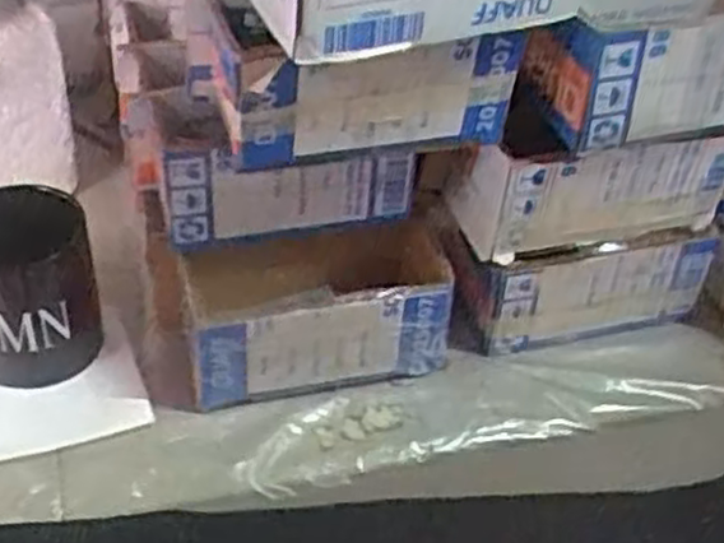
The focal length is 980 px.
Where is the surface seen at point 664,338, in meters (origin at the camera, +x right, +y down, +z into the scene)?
(0.203, 0.045, 0.665)

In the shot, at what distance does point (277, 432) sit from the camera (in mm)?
576

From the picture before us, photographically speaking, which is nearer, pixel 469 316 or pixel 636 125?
pixel 636 125

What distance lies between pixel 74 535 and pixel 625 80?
0.35m

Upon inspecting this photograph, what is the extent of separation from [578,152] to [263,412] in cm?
23.9

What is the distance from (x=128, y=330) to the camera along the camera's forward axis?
65.2 cm

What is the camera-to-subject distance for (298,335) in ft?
1.89

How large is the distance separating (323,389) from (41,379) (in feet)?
0.58

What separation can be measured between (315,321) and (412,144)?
11.7cm

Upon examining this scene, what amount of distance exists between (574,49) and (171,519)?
31.9cm

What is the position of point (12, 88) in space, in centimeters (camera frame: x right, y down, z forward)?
(-24.0, -12.6, 66.6)

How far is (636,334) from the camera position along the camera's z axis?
66.6 cm

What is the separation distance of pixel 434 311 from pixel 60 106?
0.32m

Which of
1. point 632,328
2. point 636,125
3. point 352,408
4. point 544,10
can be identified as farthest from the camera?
point 632,328

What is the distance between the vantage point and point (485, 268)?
1.976 ft

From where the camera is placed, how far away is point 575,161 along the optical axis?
1.818 feet

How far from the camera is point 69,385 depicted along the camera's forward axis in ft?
1.97

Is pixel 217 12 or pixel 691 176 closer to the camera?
pixel 217 12

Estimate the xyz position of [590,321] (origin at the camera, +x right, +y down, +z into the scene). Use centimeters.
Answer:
(15.0, 3.3, 65.0)

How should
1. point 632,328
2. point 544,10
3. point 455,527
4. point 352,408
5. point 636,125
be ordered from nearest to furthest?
point 455,527, point 544,10, point 636,125, point 352,408, point 632,328

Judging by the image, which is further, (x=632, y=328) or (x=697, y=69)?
(x=632, y=328)

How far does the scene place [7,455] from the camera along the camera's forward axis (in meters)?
0.55

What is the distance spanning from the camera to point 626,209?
23.56 inches
